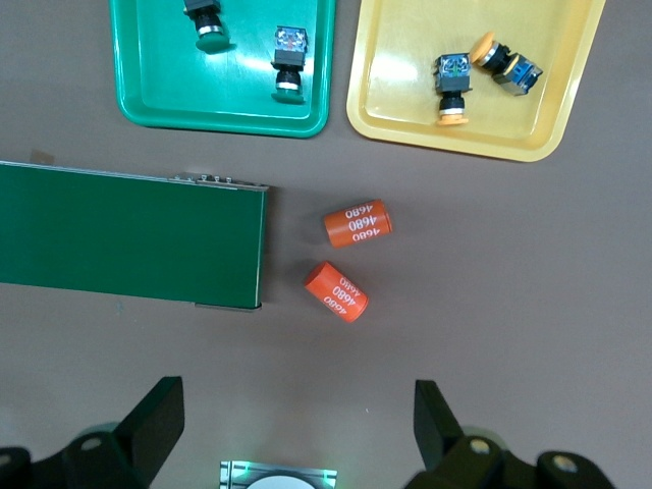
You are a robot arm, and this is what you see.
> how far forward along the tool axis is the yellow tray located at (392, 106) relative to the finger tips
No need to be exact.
about 350 mm
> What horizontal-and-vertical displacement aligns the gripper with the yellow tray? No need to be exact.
right 94 mm, up 195 mm
